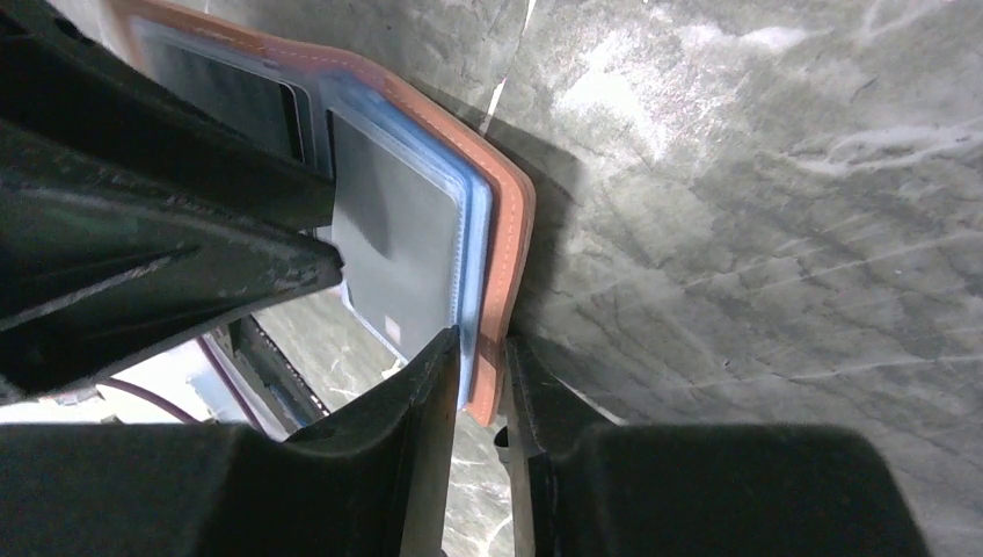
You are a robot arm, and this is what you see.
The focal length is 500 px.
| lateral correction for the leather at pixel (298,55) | left |
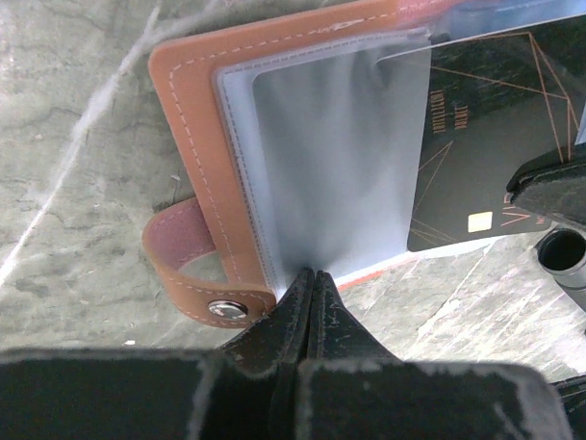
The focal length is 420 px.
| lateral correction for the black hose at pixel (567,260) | right |
